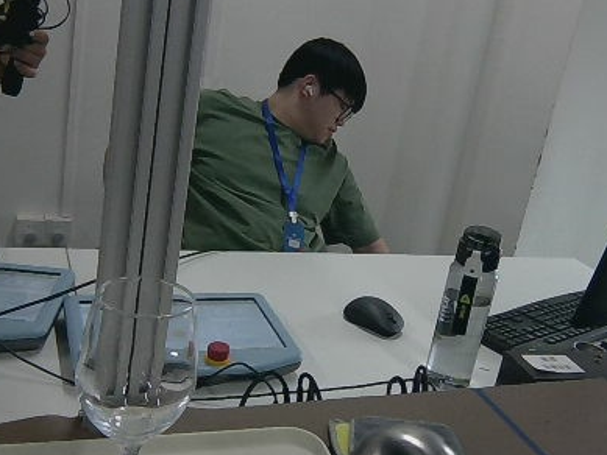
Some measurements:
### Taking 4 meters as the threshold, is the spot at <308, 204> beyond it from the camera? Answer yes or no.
No.

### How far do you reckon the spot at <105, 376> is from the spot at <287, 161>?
~1.37 meters.

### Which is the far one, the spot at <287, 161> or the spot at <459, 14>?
The spot at <459, 14>.

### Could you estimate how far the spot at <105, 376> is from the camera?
~0.48 meters.

